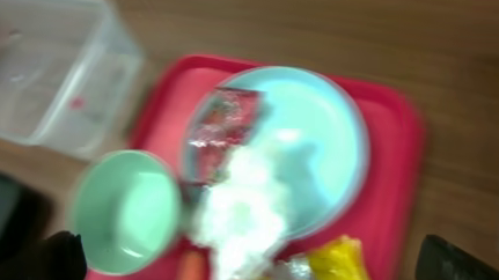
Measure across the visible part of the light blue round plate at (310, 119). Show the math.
Physical size: about 16.7 cm
Edge pixels: (276, 67), (341, 212)
Size in pixels = sqrt((341 - 276)^2 + (212 - 67)^2) = 159 px
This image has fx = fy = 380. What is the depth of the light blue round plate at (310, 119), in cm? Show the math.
Depth = focal length * physical size / size in pixels = 380 * 16.7 / 159 = 39.9 cm
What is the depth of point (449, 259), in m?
0.080
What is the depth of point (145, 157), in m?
0.388
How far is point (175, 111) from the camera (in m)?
0.454
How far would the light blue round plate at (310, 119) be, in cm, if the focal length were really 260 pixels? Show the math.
Depth = focal length * physical size / size in pixels = 260 * 16.7 / 159 = 27.3 cm
